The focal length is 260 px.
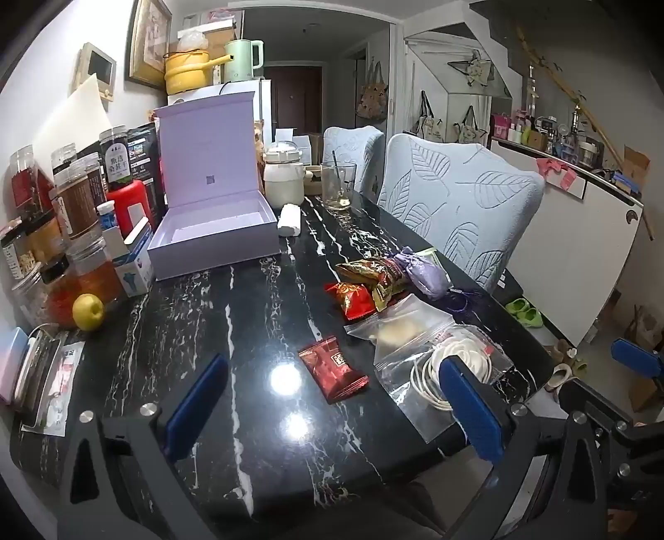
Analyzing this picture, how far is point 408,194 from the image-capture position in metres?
0.586

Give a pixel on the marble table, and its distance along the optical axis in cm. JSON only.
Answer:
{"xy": [233, 316], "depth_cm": 29.4}

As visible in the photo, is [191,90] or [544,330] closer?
[191,90]

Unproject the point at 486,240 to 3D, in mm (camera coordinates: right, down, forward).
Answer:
(278, -72, 391)

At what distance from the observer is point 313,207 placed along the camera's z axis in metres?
0.608

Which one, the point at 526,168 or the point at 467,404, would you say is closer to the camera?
the point at 467,404

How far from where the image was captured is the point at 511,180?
0.343 metres

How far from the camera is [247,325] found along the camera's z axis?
0.283 m

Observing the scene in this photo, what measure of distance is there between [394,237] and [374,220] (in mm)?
88

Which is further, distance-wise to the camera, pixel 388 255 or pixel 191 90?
pixel 191 90

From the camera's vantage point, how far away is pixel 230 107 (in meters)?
0.441

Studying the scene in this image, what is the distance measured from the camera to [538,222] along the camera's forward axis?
3.790ft

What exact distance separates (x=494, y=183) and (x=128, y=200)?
67.3cm

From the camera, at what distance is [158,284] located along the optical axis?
342 millimetres

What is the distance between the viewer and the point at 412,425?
0.603 feet

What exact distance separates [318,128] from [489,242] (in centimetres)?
397.1

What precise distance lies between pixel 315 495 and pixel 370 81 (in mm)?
2848

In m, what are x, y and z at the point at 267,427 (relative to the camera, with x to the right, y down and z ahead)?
(-0.052, 0.122, 0.184)
